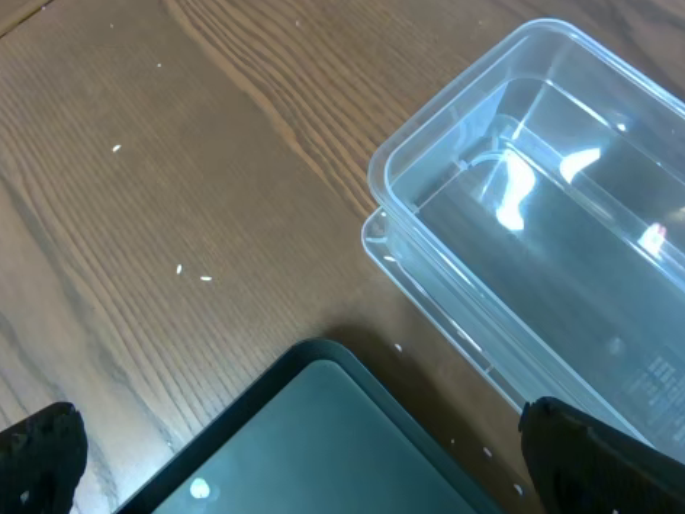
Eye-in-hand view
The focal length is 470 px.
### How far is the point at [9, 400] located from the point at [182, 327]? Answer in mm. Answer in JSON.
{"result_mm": 130}

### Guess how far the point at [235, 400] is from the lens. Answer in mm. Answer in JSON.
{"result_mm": 290}

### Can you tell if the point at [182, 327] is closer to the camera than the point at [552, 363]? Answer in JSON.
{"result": false}

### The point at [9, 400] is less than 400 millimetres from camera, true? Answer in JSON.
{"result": true}

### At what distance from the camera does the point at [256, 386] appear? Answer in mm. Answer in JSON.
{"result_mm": 292}

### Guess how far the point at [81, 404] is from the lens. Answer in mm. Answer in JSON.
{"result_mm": 301}

